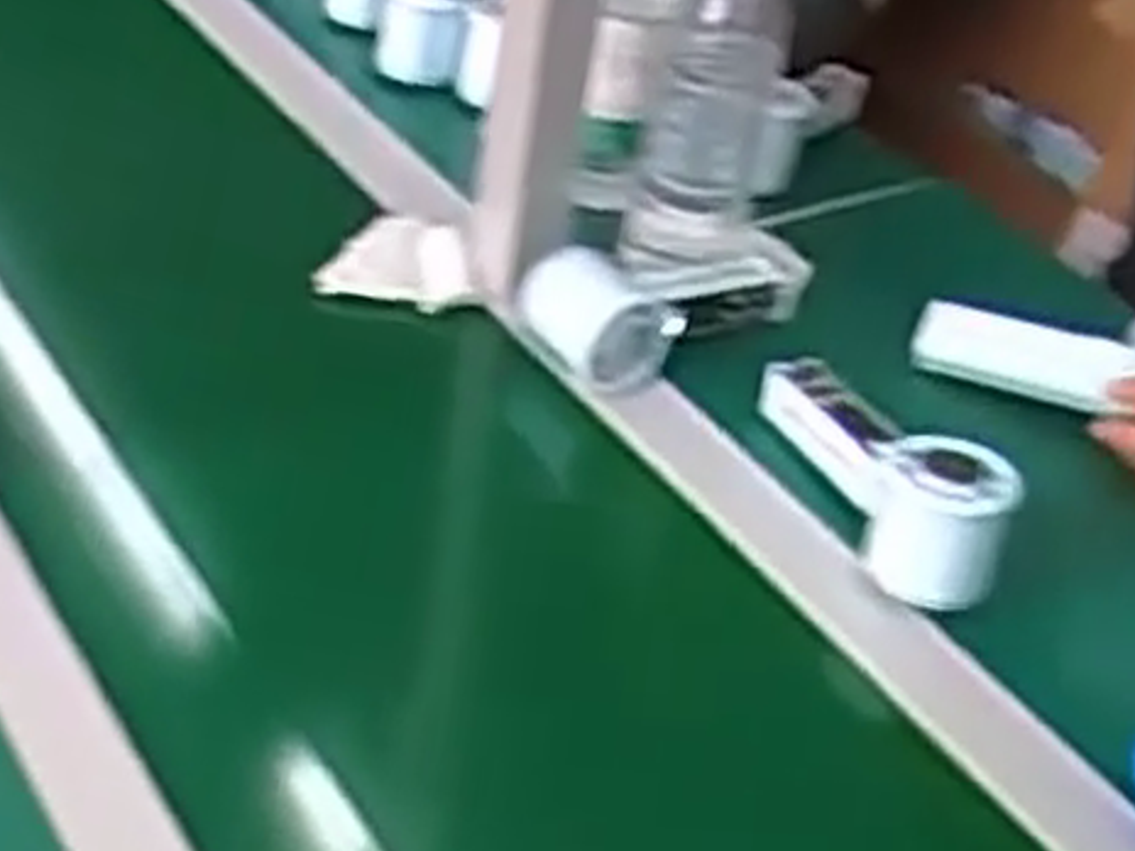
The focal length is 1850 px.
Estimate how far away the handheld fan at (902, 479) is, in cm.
83.9
